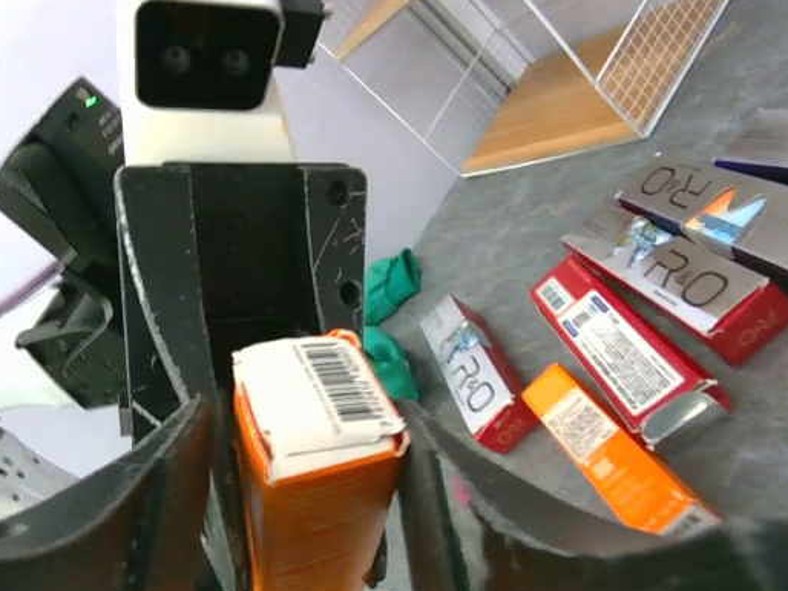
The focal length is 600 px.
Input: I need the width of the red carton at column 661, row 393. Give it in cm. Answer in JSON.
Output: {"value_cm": 5.1}
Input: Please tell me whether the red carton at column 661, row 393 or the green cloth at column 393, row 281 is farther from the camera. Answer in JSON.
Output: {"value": "green cloth"}
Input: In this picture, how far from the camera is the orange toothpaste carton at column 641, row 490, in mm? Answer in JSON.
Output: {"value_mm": 348}
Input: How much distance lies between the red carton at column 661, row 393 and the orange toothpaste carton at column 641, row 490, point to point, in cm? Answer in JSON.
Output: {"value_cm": 6.2}
